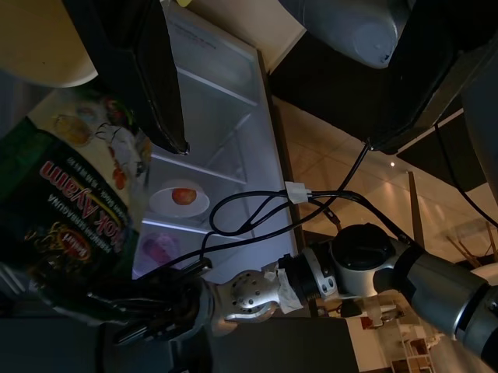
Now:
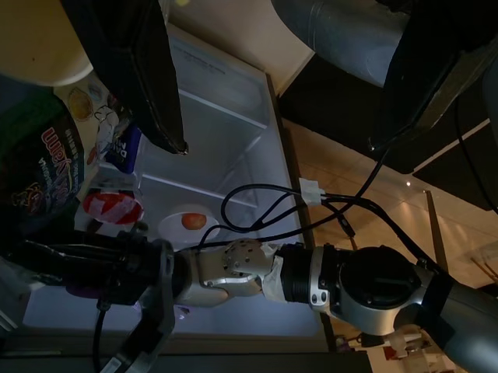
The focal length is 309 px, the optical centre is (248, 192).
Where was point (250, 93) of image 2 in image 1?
[240, 69]
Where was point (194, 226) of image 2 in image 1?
[184, 201]
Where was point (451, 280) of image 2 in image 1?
[423, 251]
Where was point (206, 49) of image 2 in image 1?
[197, 22]
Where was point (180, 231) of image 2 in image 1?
[171, 206]
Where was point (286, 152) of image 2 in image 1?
[276, 130]
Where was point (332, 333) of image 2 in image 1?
[315, 305]
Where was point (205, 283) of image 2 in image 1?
moved
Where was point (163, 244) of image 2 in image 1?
moved
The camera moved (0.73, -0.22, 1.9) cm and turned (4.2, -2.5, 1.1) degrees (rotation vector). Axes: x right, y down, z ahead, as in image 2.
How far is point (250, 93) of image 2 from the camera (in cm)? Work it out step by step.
Same point in image 1: (240, 69)
Lens distortion: small
Without the rotation = (240, 69) rotated by (-4.2, 2.5, -1.1) degrees = (251, 95)
Disparity in y = 95 - 93 = 2 px, too small to triangulate
Estimated depth ≈ 91.3 cm
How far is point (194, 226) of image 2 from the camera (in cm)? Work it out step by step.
Same point in image 1: (184, 201)
Lens distortion: small
Without the rotation = (184, 201) rotated by (-4.2, 2.5, -1.1) degrees = (198, 225)
Disparity in x = 198 - 194 = 4 px, too small to triangulate
Estimated depth ≈ 74.2 cm
